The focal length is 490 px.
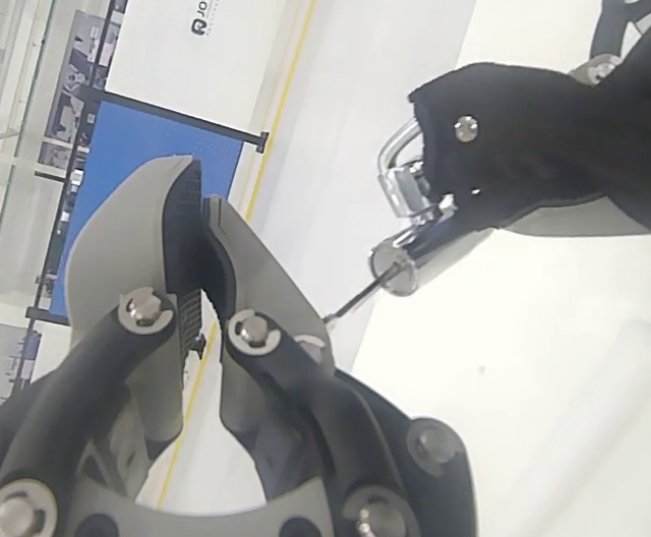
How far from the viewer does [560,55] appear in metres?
0.49

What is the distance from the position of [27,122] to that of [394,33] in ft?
11.85

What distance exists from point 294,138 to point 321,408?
2738 millimetres

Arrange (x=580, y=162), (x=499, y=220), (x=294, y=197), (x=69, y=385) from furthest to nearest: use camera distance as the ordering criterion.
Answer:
(x=294, y=197) > (x=499, y=220) > (x=580, y=162) > (x=69, y=385)

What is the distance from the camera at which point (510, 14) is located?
1.810 ft

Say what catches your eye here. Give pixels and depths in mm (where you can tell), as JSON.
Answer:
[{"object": "chrome padlock", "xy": [431, 239], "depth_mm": 176}, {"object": "keyhole", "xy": [396, 275], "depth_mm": 179}, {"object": "shackle", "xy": [394, 167], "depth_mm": 177}, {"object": "thin key", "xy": [349, 305]}]

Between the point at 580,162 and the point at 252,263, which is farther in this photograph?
the point at 580,162

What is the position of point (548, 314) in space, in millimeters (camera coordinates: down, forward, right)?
(36, 459, 180)

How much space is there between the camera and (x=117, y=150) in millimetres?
2842

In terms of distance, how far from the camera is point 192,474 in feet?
9.57

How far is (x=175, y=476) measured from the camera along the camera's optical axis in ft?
10.31

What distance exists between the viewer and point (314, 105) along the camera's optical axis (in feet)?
8.38

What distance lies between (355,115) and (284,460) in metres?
2.18

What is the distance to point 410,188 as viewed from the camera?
174 mm

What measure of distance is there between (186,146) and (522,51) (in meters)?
2.72

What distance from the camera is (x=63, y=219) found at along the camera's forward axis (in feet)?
9.46

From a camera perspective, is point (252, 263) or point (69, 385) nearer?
point (69, 385)

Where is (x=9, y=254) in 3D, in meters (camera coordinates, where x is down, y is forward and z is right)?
(-0.080, 3.882, -2.790)
